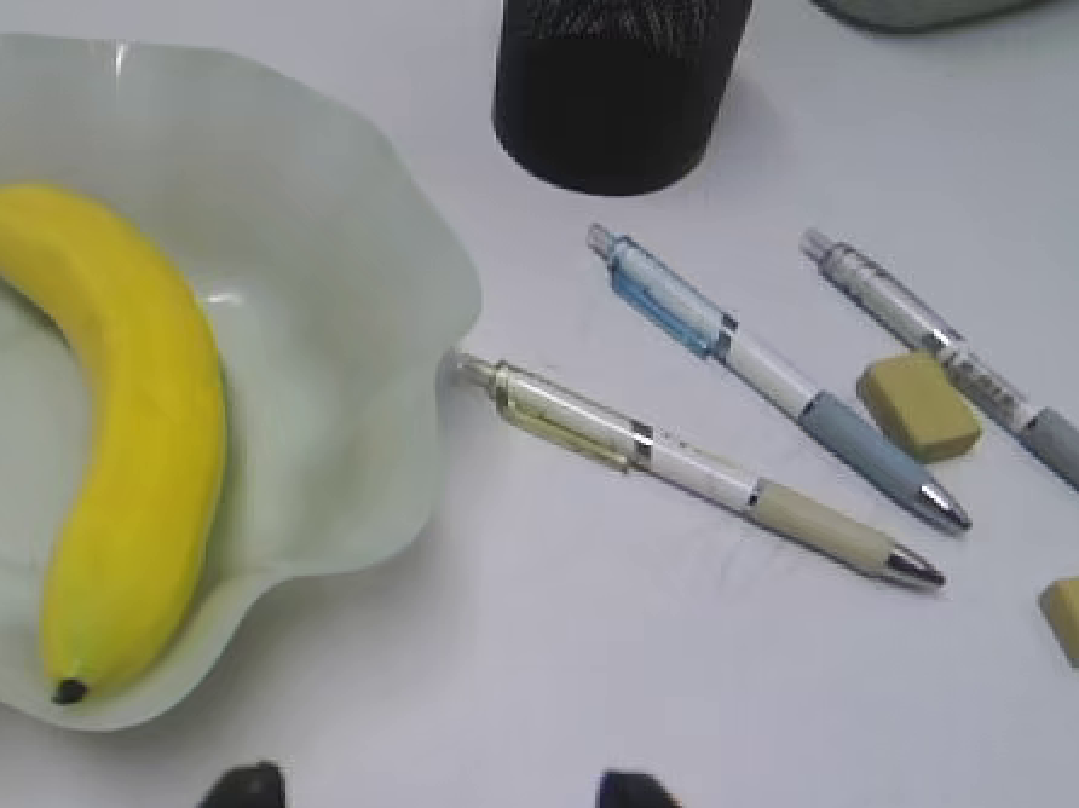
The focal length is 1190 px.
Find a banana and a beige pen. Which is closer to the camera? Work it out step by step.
Banana: at (129, 550), depth ≈ 26.1 cm
Beige pen: at (538, 405), depth ≈ 34.3 cm
Compare the depths: 26.1 < 34.3
Closer to the camera: banana
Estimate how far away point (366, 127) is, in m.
0.337
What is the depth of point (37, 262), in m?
0.334
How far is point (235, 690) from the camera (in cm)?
29.8
